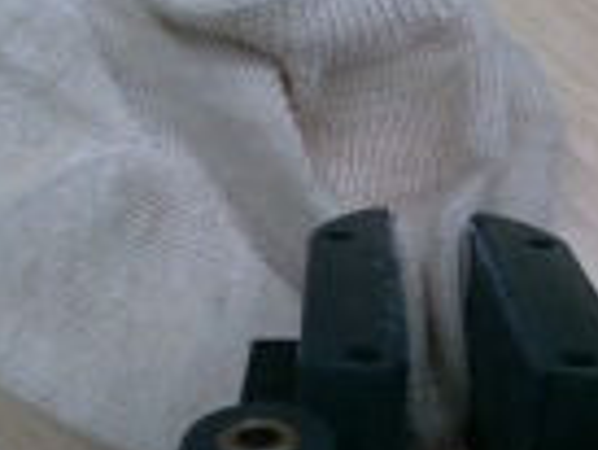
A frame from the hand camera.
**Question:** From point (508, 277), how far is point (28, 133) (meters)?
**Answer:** 0.056 meters

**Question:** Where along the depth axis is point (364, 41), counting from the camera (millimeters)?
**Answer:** 105 millimeters

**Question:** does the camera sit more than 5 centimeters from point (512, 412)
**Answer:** yes

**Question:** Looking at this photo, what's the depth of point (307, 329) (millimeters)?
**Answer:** 80 millimeters

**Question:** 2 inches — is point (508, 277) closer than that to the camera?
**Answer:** no

